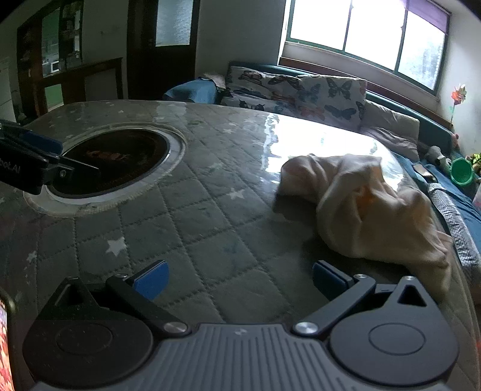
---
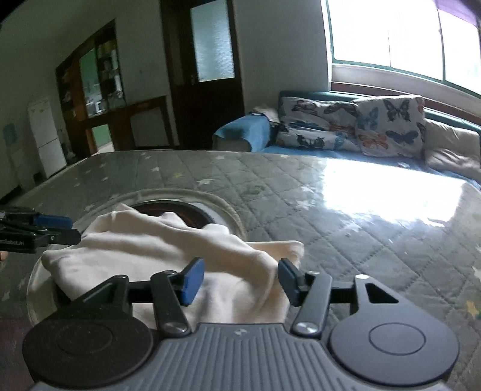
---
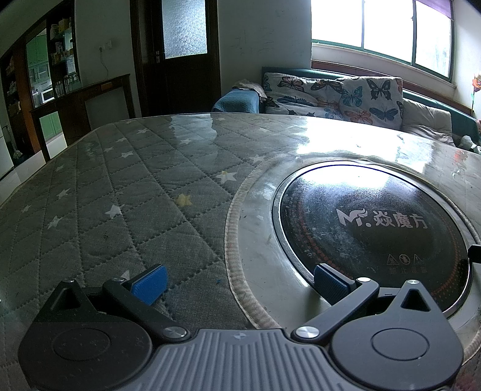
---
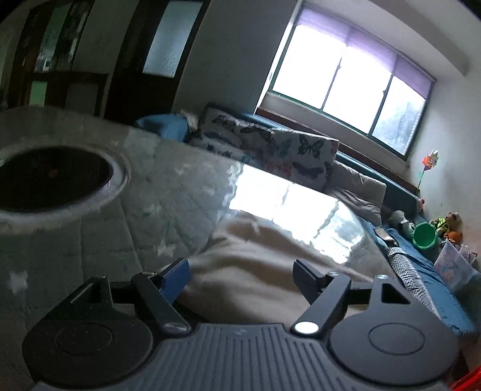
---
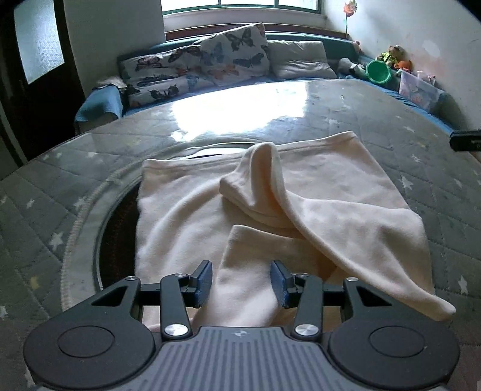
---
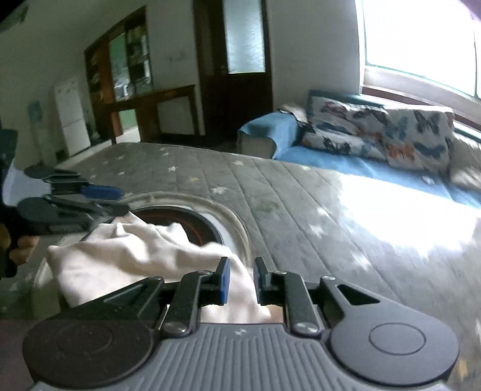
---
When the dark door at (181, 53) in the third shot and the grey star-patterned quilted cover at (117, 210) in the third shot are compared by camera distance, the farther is the dark door.
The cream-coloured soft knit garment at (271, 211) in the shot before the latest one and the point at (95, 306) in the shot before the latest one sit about 0.156 metres from each other.
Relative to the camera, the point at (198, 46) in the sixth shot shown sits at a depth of 1.889 metres.
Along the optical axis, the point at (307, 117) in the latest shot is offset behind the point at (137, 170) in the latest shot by 1.054 metres.
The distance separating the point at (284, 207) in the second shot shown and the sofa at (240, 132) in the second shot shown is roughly 1.036 metres.
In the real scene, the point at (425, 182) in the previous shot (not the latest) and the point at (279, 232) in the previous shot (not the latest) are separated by 0.233 metres, point to point.
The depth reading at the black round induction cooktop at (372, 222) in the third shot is 0.202 metres.
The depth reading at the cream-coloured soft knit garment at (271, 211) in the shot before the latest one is 0.194 metres.
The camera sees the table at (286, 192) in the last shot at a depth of 0.351 metres.
